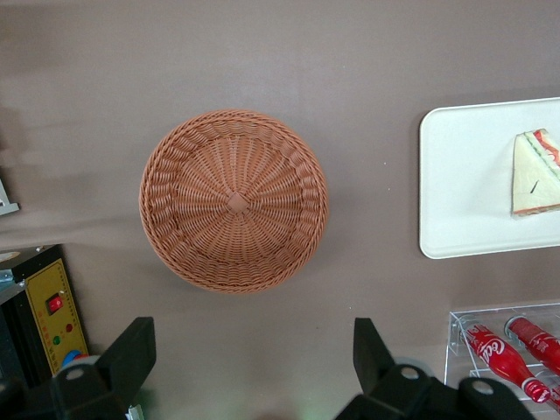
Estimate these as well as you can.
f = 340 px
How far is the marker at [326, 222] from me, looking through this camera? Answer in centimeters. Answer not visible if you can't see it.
not visible
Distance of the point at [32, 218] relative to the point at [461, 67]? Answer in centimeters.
About 75.6 cm.
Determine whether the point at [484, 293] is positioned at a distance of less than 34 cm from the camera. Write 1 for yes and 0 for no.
0
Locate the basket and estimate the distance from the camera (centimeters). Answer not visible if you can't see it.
[234, 199], 57.0 cm
